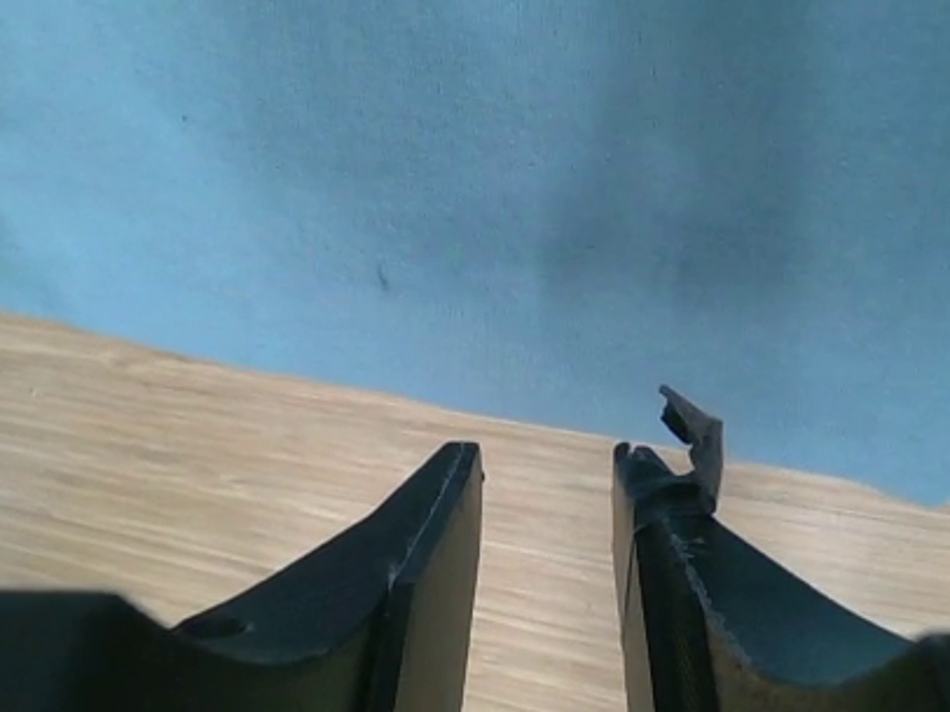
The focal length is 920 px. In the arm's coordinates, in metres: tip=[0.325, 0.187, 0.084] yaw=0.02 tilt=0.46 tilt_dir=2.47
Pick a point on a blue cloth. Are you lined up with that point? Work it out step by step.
Blue cloth: pixel (518, 108)
Spot straight below the gripper: (640, 305)
Offset right in the picture ≈ -0.025 m
Offset up in the picture ≈ 0.041 m
Picture right, in the arm's axes = (cos(yaw), sin(yaw)) = (cos(0.02), sin(0.02)) = (1.000, 0.020)
Picture up, in the arm's axes = (-sin(yaw), cos(yaw)) = (-0.020, 1.000)
Move = offset right × picture right + offset up × picture up = -0.025 × (1.000, 0.020) + 0.041 × (-0.020, 1.000) = (-0.026, 0.041) m
Goal = tip + move = (0.325, 0.187) + (-0.026, 0.041) = (0.299, 0.228) m
Length of the move = √((-0.026)² + 0.041²) = 0.049 m
Lined up (within 0.02 m)? 0.049 ≥ 0.02, so no
